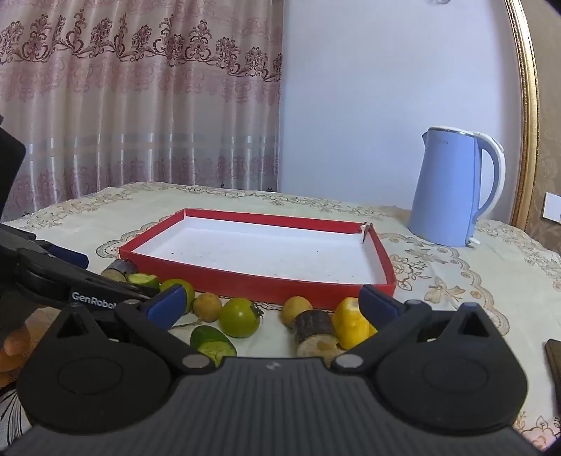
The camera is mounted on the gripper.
Camera-wise, the point at (281,295) or the point at (351,55), which is closer?

I'd say the point at (281,295).

What is the distance between the camera and the point at (231,194)?

70.7 cm or so.

Quick one: depth of the point at (362,172)?

120.6 cm.

Looking at this photo, what's the depth of the point at (165,434)?

Around 3.3 cm.

how far away is the point at (195,125) from the camera in this shot

Close to 107.9 cm.

